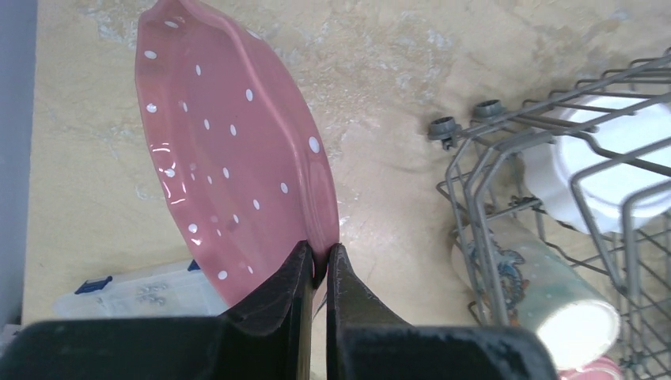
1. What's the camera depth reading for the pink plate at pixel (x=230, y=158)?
0.17 meters
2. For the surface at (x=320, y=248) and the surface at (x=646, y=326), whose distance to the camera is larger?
The surface at (x=646, y=326)
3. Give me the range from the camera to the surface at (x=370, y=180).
0.39 meters
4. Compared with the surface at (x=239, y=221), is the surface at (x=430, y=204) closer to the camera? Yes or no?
No
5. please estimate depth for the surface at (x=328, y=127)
0.37 meters
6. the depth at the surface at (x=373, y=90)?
0.36 meters
